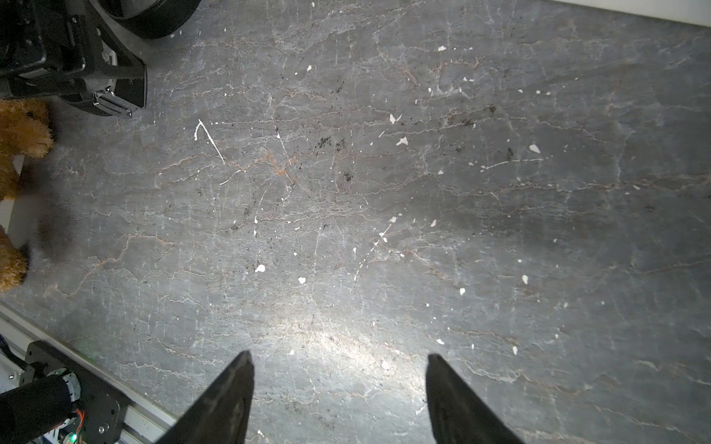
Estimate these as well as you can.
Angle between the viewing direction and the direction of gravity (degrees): 13 degrees
